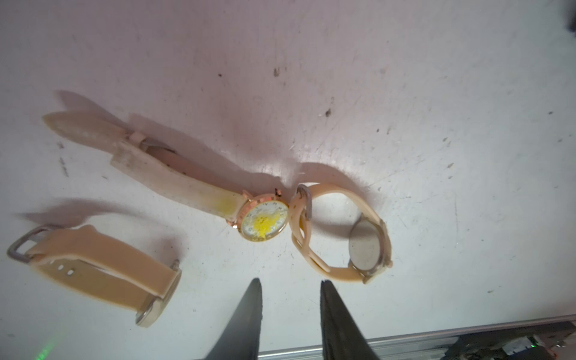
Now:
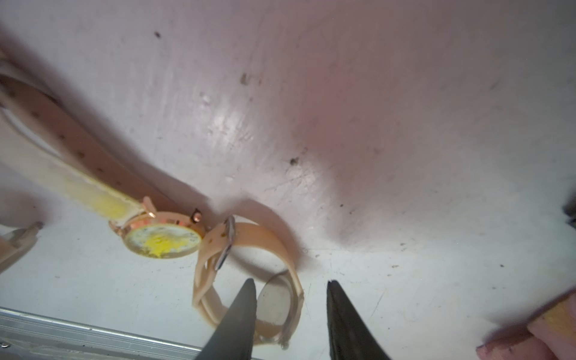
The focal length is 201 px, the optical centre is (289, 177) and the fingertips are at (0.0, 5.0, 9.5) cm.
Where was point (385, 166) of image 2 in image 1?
[394, 78]
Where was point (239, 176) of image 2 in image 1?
[295, 147]
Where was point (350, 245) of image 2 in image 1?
[401, 163]
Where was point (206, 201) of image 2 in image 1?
[280, 181]
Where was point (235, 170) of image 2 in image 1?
[291, 143]
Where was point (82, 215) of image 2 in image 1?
[201, 238]
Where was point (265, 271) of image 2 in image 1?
[343, 226]
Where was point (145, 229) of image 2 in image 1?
[250, 214]
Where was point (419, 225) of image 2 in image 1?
[449, 114]
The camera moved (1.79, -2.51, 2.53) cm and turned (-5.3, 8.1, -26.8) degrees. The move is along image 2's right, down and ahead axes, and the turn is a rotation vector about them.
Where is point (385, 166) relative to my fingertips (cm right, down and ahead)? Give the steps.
Match in image 1: (394, 78)
Lens distortion: small, but non-square pixels can throw off triangulation
Estimated depth ≈ 7.8 cm
Right of the camera = (x - centre x) × depth / focal length = (385 - 289) × 7.8 / 201 = 3.7 cm
Down from the camera = (y - centre y) × depth / focal length = (166 - 177) × 7.8 / 201 = -0.4 cm
From the fingertips = (right, down, depth) - fingertips = (3.7, -0.4, 7.8) - (0.0, 5.0, 9.5) = (3.7, -5.4, -1.7) cm
Would closing now pinch that exact spot? no
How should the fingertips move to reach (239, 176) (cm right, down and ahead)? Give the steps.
Match in image 1: (295, 147)
Lens distortion: small
Corrected for the turn = (295, 147) rotated by (5.3, -8.1, 26.8) degrees = (285, 128)
Disparity in y = 128 - 176 = -48 px
Pixels from centre = 128 - 177 = -49 px
Depth = (focal length × move down - pixels from centre × move ahead) / disparity = (201 × (-2.51) - (-49) × 2.53) / (-48) = (-504.51 - (-123.97)) / (-48) = -380.54 / (-48) = 7.9 cm
Right of the camera = (x - centre x) × depth / focal length = (239 - 289) × 7.9 / 201 = -2.0 cm
Down from the camera = (y - centre y) × depth / focal length = (176 - 177) × 7.9 / 201 = 0.0 cm
From the fingertips = (right, down, depth) - fingertips = (-2.0, 0.0, 7.9) - (0.0, 5.0, 9.5) = (-2.0, -5.0, -1.6) cm
Would closing now pinch that exact spot? no
